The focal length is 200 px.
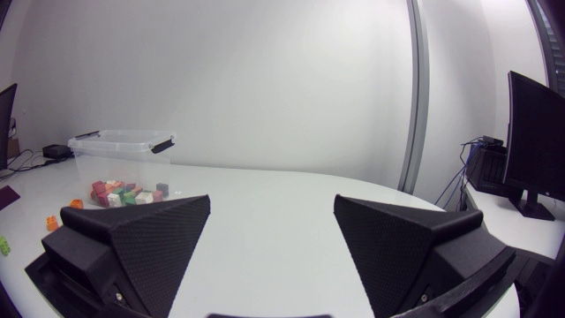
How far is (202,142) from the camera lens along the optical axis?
2.575 ft

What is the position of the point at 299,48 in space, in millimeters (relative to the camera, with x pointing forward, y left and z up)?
(723, -100, 400)

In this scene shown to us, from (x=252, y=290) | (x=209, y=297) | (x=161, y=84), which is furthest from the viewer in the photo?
(x=161, y=84)

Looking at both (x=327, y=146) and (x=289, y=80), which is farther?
(x=327, y=146)

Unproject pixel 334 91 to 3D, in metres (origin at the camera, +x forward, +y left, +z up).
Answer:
(0.768, -0.242, 0.233)

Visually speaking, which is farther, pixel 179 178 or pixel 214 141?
pixel 214 141

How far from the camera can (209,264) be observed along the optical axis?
28.1cm

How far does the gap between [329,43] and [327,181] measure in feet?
1.808

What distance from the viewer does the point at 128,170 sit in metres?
0.341

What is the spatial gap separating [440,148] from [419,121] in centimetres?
51.1

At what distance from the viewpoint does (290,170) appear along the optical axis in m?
0.830

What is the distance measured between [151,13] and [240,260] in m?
1.013

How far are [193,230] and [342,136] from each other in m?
0.796

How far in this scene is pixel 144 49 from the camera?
674 mm

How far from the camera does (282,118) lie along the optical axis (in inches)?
30.78

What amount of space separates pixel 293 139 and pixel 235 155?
0.798 ft

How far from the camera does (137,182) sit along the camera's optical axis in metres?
0.350

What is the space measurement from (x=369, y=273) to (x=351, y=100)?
2.641 feet

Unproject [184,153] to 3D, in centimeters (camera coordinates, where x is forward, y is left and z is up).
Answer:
(79.0, 37.8, -1.8)

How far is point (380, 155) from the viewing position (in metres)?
0.842

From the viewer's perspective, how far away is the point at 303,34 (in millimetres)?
709

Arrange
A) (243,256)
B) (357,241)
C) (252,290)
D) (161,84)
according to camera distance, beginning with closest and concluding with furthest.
(357,241), (252,290), (243,256), (161,84)

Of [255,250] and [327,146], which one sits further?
[327,146]
